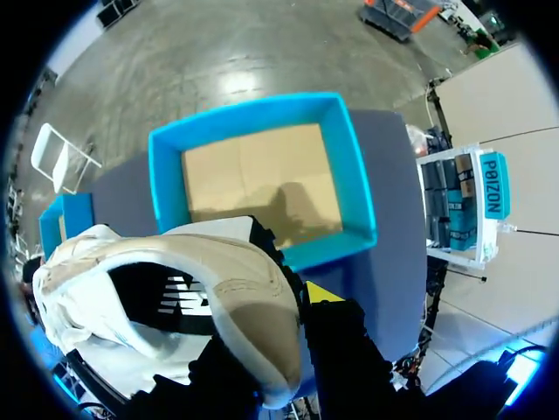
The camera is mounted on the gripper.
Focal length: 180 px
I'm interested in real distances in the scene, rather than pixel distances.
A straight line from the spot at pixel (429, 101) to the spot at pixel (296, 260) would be 248.3 cm long.
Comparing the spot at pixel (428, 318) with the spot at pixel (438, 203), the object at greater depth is the spot at pixel (428, 318).
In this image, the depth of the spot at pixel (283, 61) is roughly 116.9 cm.
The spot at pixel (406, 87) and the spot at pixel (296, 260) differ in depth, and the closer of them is the spot at pixel (296, 260).
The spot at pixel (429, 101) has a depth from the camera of 143.8 cm.
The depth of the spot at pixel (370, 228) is 31.6 cm.
